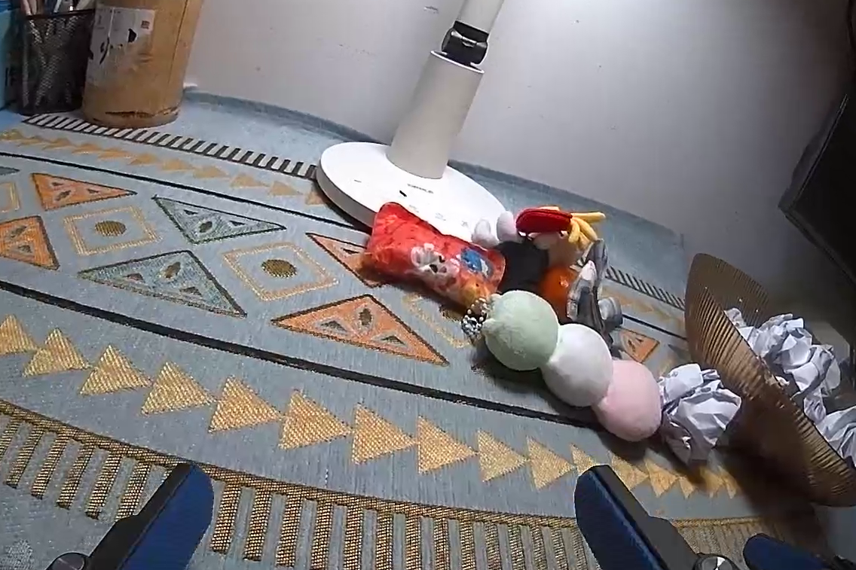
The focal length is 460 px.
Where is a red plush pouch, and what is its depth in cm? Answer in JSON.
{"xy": [405, 248], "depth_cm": 25.5}
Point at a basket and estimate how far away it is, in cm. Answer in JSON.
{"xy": [769, 425], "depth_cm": 20.6}
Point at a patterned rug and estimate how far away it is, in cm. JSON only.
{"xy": [87, 309], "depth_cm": 17.3}
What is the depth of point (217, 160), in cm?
31.2
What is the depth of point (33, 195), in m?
0.214
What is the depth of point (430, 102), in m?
0.328
